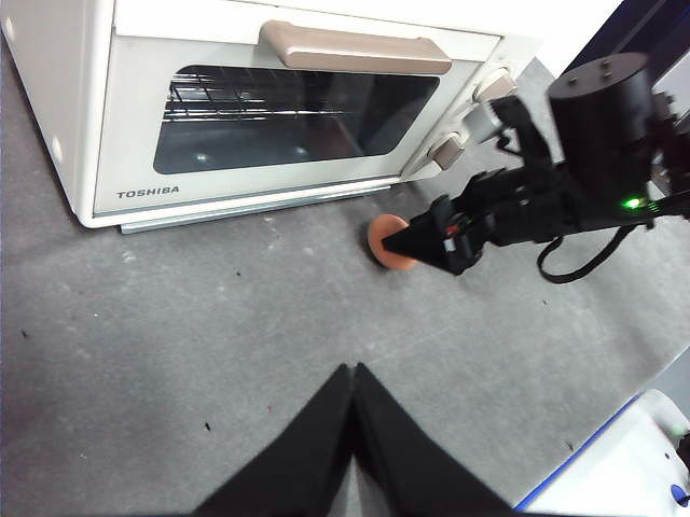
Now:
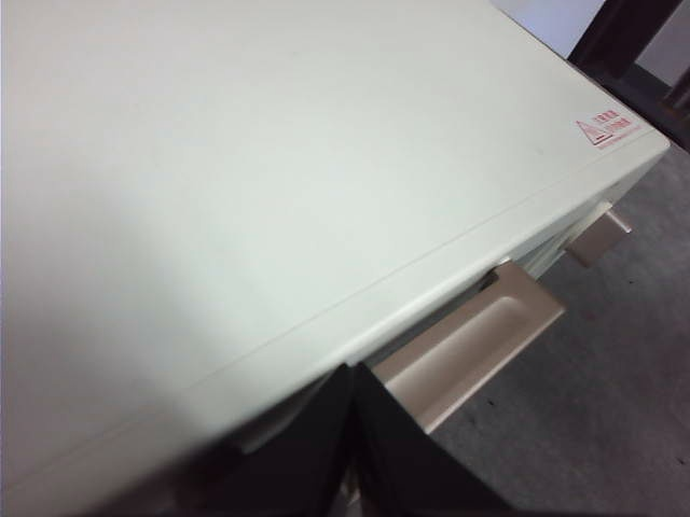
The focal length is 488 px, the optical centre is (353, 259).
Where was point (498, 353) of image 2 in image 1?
[411, 54]
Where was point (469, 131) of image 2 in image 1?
out of view
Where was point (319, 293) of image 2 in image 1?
out of view
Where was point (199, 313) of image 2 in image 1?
out of view
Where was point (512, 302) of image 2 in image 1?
[425, 46]
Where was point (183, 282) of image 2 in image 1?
out of view
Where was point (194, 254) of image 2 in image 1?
out of view
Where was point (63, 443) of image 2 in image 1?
out of view
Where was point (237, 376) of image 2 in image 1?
out of view
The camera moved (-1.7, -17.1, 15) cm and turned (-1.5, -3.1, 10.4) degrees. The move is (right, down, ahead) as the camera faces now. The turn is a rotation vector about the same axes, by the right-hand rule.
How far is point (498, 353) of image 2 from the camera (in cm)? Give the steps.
In image 1: (411, 54)
Lens distortion: small
Corrected for the turn = (411, 54) rotated by (1.5, 3.1, -10.4) degrees = (399, 28)
Shift in y = 28 - 353 = -325 px
Pixels from centre = 28 - 259 = -231 px
Depth = (focal length * move down - pixels from centre * move ahead) / shift = (488 * (-17.1) - (-231) * 15) / (-325) = (-8344.8 - (-3465)) / (-325) = -4879.8 / (-325) = 15.0 cm
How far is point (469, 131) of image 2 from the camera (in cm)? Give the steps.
In image 1: out of view, so can't triangulate
Depth: about 19.6 cm
